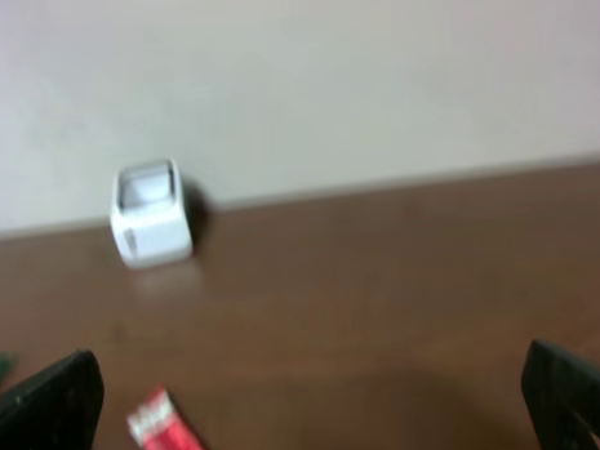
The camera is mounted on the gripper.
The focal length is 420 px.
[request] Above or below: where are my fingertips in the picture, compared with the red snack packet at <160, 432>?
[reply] above
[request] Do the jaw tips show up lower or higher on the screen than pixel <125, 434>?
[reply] higher
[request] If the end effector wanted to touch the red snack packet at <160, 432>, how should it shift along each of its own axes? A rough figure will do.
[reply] 0.10m left, 0.18m down and 0.13m forward
